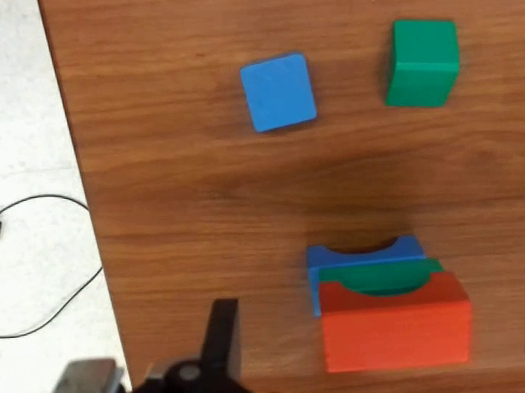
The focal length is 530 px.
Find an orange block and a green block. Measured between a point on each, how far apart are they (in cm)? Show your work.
Orange block: pixel (401, 331), depth: about 22.9 cm
Green block: pixel (424, 60), depth: about 24.5 cm
Gap across the image: about 12.3 cm
Depth gap = 24.5 - 22.9 = 1.6 cm
Distance = sqrt(gap across the image^2 + depth gap^2) = sqrt(12.3^2 + 1.6^2) = 12.4 cm
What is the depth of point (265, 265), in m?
0.312
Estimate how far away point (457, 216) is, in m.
0.299
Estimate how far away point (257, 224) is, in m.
0.302
